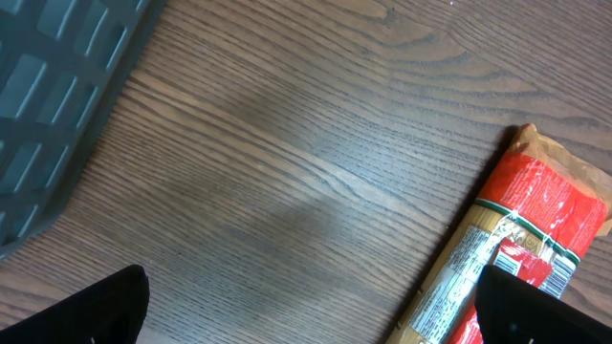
Input: What's the distance between the gripper's fingertips and the barcode @ <511, 263> in cm? Roughly is fine. Tell me briefly.
Output: About 17 centimeters straight-line.
